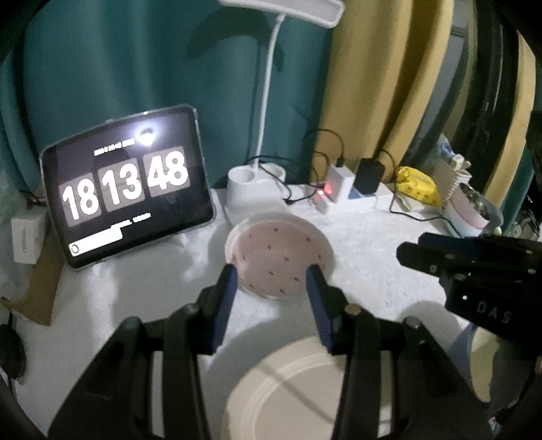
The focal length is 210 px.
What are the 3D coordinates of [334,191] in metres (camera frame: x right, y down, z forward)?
(0.112, -0.048, 0.347)

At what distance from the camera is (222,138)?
0.298m

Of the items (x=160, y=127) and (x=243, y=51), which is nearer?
(x=243, y=51)

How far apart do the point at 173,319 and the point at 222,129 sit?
281 mm

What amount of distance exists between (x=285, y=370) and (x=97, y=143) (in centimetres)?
34.5

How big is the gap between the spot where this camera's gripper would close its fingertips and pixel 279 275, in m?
0.134

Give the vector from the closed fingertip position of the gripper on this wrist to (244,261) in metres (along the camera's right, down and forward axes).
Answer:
(-0.032, 0.019, 0.126)

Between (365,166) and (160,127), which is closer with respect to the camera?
(160,127)

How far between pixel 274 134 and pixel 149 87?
0.232 metres

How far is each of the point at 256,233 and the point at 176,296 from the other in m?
0.129

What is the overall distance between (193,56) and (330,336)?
32.1 cm

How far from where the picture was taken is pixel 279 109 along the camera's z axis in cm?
32.6

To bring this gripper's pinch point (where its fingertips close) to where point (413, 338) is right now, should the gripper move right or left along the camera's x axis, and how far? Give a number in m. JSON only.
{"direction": "right", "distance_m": 0.053}

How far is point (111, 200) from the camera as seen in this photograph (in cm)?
21.5

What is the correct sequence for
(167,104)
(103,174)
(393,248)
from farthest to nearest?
(393,248) → (167,104) → (103,174)

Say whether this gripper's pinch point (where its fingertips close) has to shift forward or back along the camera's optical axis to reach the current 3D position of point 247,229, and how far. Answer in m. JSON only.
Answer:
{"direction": "forward", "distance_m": 0.123}

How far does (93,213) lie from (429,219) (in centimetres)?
62.7

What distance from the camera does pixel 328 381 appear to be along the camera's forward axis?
158 mm

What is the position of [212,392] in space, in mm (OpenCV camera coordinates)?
(-55, 169, 145)

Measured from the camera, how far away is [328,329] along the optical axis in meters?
0.070

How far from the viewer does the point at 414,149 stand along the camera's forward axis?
646 mm

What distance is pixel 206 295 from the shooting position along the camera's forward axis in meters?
0.091

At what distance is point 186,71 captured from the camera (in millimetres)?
219

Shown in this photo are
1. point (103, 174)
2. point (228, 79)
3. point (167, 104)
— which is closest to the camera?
point (103, 174)

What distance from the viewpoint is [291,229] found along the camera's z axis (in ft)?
0.887

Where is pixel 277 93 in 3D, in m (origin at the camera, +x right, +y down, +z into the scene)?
(0.013, -0.210, 0.305)

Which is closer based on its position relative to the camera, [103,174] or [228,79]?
[103,174]
